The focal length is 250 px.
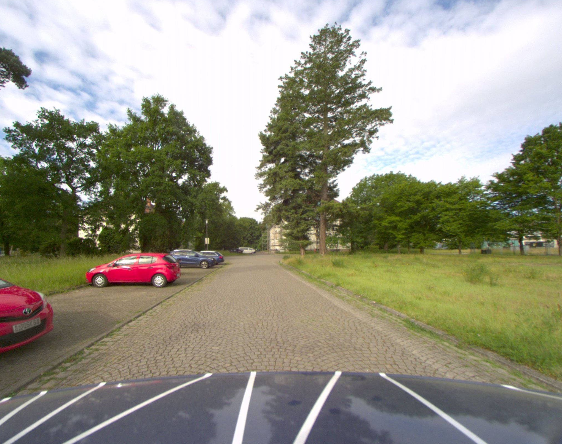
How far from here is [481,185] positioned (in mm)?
33630

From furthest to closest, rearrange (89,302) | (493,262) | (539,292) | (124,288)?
(493,262) → (124,288) → (539,292) → (89,302)

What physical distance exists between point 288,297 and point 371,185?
5362 centimetres

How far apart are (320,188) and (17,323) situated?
94.1 ft

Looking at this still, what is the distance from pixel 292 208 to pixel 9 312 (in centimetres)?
3090

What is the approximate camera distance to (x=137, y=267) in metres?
9.95

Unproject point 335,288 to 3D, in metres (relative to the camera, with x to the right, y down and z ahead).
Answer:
(2.07, 2.62, 9.91)

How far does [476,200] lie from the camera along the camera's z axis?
113 ft

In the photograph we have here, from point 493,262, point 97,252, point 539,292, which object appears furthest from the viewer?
point 97,252

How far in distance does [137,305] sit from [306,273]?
1065 centimetres

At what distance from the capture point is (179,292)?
9491mm

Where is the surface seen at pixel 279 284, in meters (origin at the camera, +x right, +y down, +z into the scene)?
(-0.15, 2.89, 11.48)

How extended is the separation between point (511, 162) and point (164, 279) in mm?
33027

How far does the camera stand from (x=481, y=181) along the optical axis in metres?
34.7

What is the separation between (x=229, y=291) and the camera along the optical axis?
9.25 meters

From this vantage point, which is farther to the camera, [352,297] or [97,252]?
[97,252]

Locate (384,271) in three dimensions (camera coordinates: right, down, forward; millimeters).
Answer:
(5959, 2973, 15270)

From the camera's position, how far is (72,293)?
8827 mm

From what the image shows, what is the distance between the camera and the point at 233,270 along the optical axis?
726 inches

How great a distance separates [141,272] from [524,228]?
32.5 m

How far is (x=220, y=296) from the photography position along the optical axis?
8.47m

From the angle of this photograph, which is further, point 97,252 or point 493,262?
point 97,252

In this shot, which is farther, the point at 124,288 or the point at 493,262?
the point at 493,262
